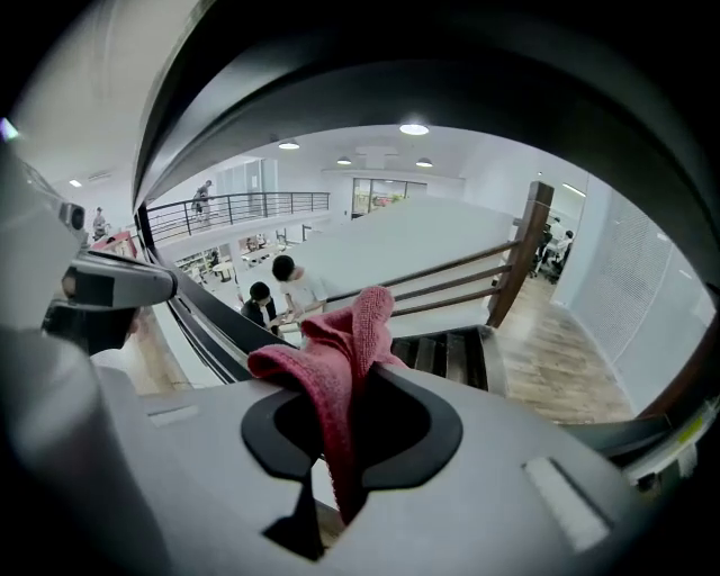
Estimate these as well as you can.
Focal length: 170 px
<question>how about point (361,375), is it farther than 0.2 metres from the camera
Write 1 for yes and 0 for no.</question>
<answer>0</answer>
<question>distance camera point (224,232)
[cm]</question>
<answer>I'd say 350.8 centimetres.</answer>
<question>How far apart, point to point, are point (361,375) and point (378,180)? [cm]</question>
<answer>Approximately 761.5 centimetres.</answer>
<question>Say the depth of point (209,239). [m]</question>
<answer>3.215 metres, roughly.</answer>
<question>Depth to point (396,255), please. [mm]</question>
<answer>Around 1429 millimetres.</answer>
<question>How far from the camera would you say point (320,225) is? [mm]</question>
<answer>Somewhere near 7762 millimetres.</answer>
